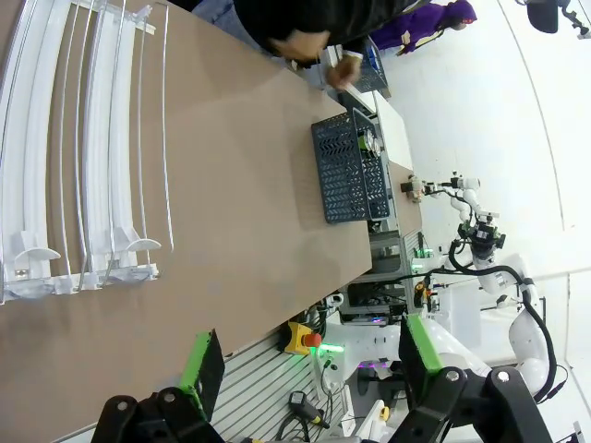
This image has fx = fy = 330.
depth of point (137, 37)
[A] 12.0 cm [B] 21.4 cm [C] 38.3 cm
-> C
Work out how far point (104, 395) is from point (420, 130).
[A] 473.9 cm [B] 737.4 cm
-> A
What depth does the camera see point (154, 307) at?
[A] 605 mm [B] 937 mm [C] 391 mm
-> C
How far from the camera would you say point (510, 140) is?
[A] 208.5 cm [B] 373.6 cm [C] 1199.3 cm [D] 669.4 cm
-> B
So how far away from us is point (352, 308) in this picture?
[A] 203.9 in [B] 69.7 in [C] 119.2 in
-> C
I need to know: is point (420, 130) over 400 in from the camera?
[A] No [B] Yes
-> A
